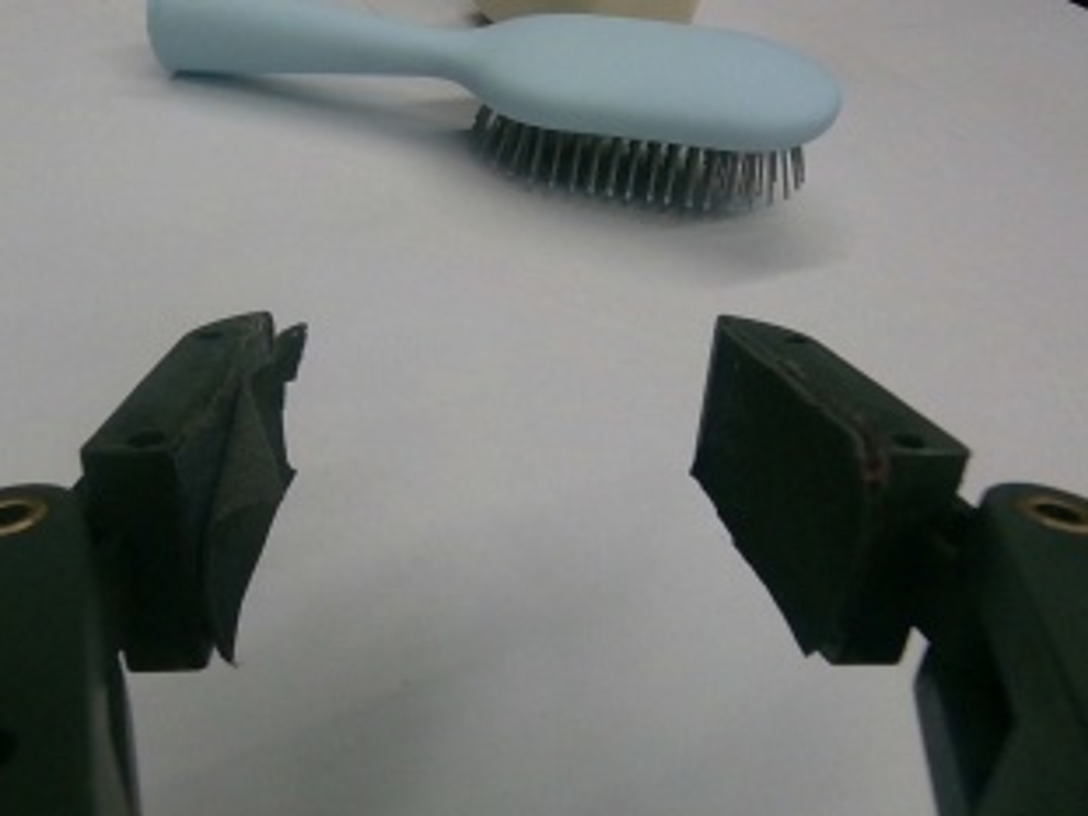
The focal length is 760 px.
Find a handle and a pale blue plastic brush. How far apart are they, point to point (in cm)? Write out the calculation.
Handle: at (323, 40), depth ~ 24.9 cm
Pale blue plastic brush: at (659, 113), depth ~ 22.3 cm
Difference across the image ~ 10.9 cm
Depth difference = 24.9 - 22.3 = 2.6 cm
Distance = sqrt(difference across the image**2 + depth difference**2) = sqrt(10.9**2 + 2.6**2) = 11.2 cm
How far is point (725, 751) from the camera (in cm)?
13.2
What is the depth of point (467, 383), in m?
0.18
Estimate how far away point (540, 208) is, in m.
0.24
